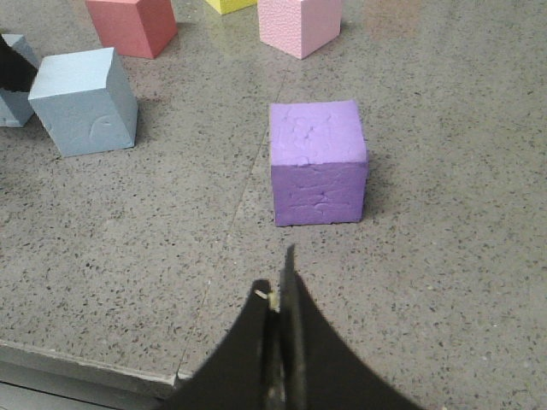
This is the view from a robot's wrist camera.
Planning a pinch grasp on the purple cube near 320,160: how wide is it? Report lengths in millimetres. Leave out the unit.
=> 56
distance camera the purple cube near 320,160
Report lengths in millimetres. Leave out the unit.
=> 247
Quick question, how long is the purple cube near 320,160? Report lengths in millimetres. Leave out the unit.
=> 81
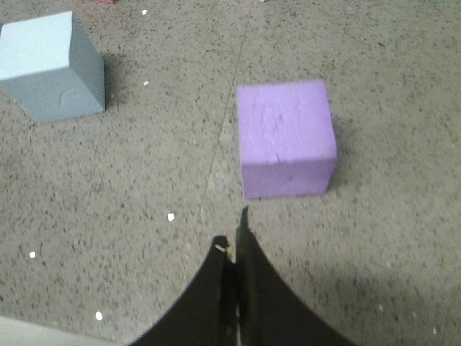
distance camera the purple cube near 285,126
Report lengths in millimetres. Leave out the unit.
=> 221
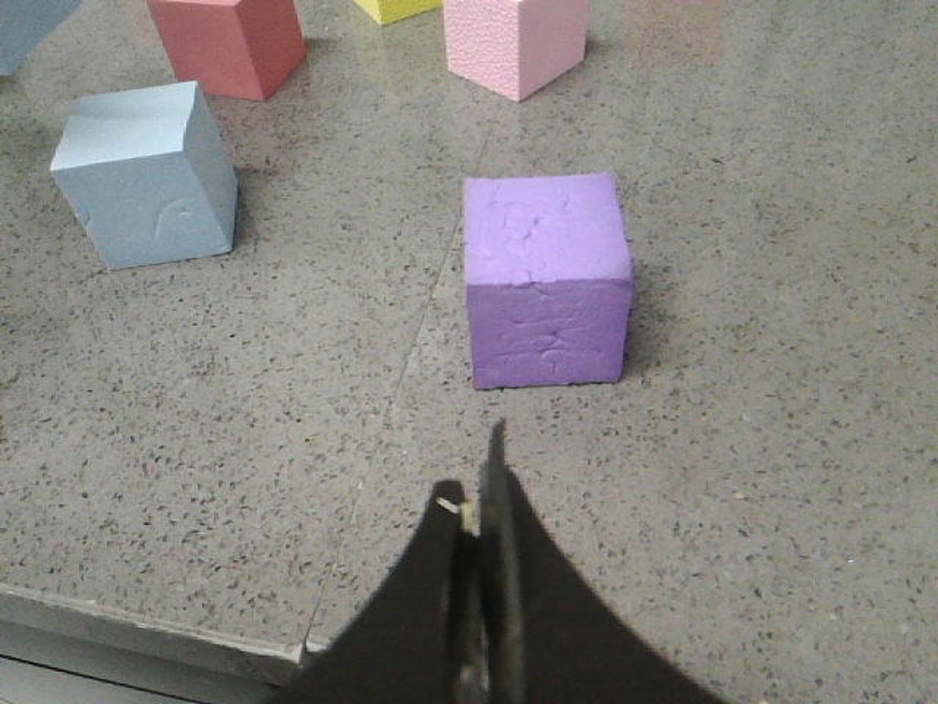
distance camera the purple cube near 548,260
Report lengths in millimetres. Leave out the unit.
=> 252
